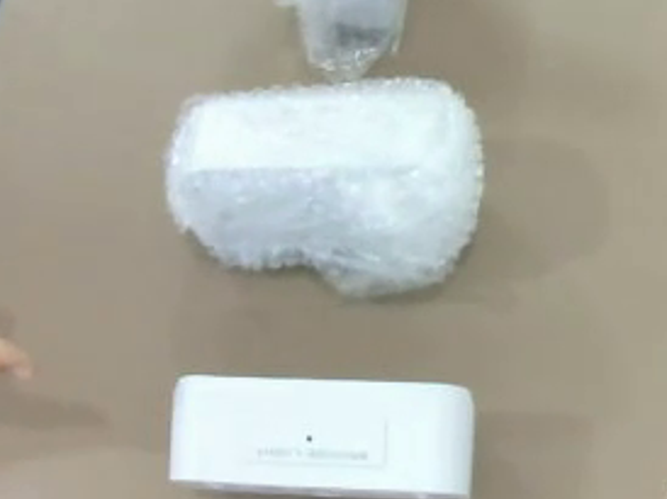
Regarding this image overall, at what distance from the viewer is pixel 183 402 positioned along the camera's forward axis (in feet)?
1.27

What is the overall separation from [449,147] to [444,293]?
94 mm

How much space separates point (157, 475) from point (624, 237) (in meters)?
0.28

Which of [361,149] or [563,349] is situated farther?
[563,349]

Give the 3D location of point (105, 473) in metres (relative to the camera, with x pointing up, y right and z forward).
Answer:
(-0.118, -0.123, 0.454)

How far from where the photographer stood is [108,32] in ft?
1.86

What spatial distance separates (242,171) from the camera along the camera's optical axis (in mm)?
414

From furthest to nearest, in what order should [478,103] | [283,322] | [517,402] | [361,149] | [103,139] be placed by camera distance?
[103,139]
[478,103]
[283,322]
[517,402]
[361,149]

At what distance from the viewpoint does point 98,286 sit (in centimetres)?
49.6

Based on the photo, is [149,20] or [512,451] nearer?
[512,451]

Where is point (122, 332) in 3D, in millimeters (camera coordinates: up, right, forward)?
(-45, -118, 483)

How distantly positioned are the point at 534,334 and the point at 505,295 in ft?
0.09

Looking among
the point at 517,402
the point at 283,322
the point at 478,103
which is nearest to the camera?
the point at 517,402

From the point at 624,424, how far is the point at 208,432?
0.669 ft

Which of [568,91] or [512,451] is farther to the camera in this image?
[568,91]

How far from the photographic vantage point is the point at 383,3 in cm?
48.2

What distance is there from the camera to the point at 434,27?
525 millimetres

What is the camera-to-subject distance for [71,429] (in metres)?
0.47

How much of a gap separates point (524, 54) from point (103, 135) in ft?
0.85

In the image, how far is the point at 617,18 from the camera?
50.9 centimetres

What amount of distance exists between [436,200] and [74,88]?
0.28 meters

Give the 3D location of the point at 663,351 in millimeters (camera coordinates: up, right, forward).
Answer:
(-52, 168, 430)

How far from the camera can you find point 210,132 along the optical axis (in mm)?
425
